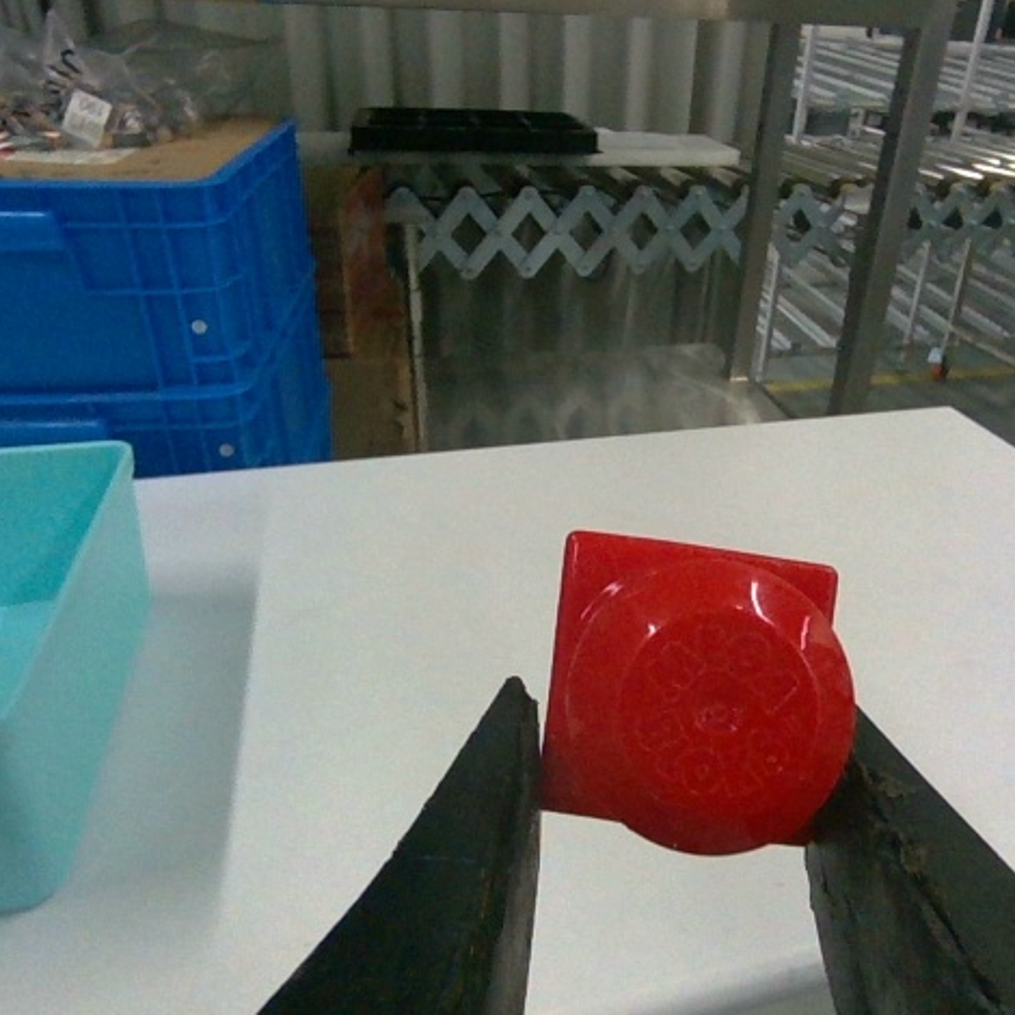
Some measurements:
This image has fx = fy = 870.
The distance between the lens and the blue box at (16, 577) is fifty centimetres.
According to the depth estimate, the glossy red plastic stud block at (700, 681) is eight centimetres from the camera.
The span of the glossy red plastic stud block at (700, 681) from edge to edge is three centimetres.
